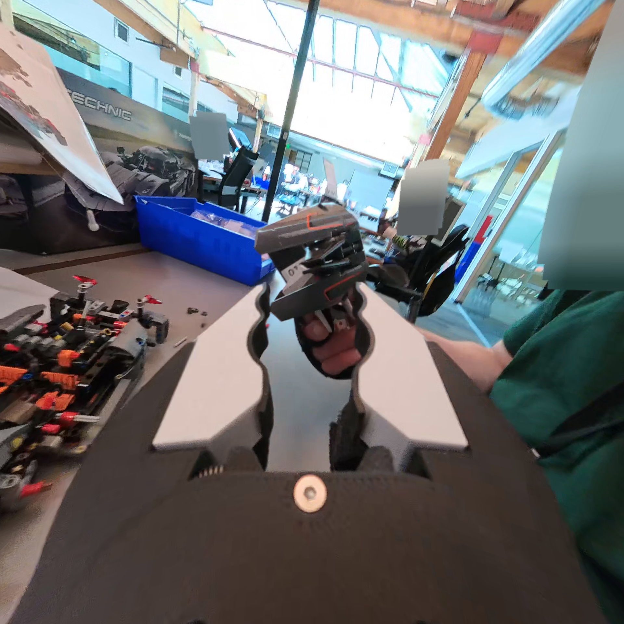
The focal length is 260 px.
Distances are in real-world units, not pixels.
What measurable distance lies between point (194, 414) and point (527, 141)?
5.314 m

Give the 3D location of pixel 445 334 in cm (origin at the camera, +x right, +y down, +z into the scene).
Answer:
(146.8, 24.4, 287.5)

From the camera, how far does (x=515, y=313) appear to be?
12.780ft

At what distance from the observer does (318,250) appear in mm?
161

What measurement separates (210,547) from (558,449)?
34.4 centimetres

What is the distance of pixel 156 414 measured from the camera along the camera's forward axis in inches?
2.66

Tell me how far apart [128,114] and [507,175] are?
5.292 metres

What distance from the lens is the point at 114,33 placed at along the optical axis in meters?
4.814

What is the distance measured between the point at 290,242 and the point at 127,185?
55.4cm

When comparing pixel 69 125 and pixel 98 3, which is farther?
pixel 98 3

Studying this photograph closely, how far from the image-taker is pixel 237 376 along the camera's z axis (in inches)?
3.08

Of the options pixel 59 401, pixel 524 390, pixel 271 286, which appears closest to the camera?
pixel 59 401

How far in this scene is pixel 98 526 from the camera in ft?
0.158

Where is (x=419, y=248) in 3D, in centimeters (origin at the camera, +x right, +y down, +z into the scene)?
(78.2, -45.9, 190.1)

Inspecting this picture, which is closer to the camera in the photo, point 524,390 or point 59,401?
point 59,401

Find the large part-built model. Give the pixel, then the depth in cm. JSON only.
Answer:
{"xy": [67, 354], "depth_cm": 21.3}

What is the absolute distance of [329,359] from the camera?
26.2cm

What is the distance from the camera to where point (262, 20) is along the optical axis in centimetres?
434.9

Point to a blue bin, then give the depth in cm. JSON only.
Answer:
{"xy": [196, 233], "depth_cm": 53.3}
